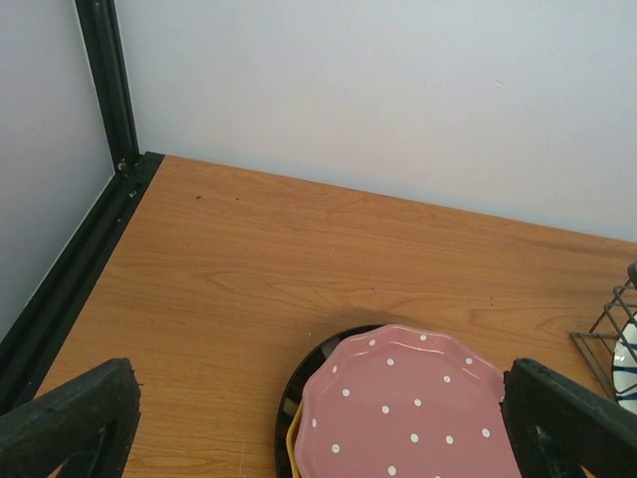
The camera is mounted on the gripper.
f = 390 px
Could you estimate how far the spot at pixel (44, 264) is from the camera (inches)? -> 17.2 in
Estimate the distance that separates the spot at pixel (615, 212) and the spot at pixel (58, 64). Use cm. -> 77.9 cm
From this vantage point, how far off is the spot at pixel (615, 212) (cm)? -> 60.3 cm
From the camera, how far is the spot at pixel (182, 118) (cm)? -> 53.1 cm
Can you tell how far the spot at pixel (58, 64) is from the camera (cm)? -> 40.3 cm
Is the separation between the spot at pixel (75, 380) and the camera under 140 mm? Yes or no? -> yes
